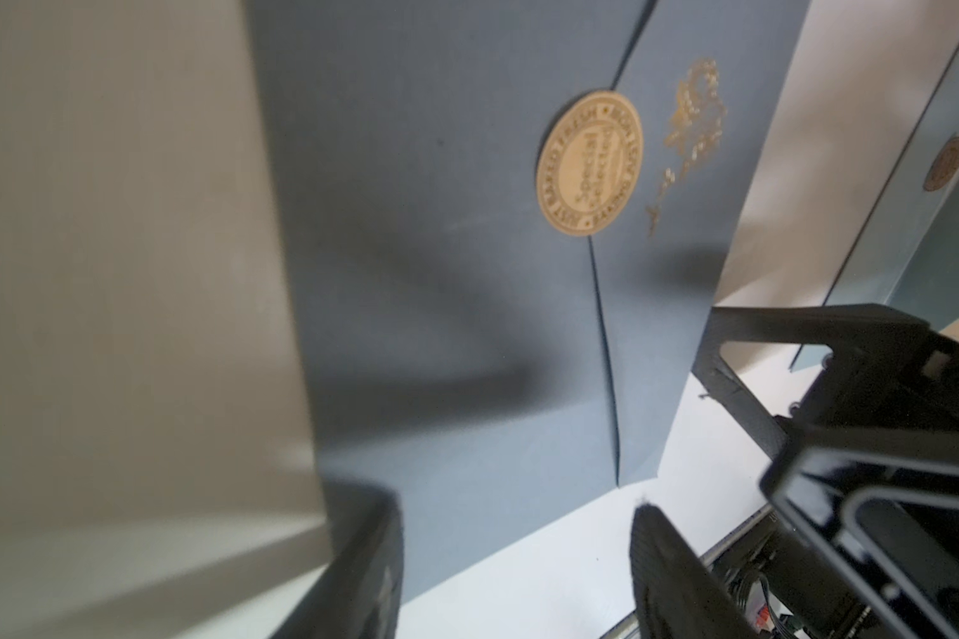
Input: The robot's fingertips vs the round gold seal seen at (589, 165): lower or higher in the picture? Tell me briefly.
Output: The robot's fingertips are lower in the picture.
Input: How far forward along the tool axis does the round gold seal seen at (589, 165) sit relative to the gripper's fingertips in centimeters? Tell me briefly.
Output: Approximately 2.3 centimeters.
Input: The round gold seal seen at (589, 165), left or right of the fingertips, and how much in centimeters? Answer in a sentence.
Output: It's 1.4 centimeters to the right.
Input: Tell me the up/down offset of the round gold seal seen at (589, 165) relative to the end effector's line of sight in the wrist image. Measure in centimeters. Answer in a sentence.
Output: Offset is 7.0 centimeters up.
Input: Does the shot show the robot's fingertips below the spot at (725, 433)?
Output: Yes.
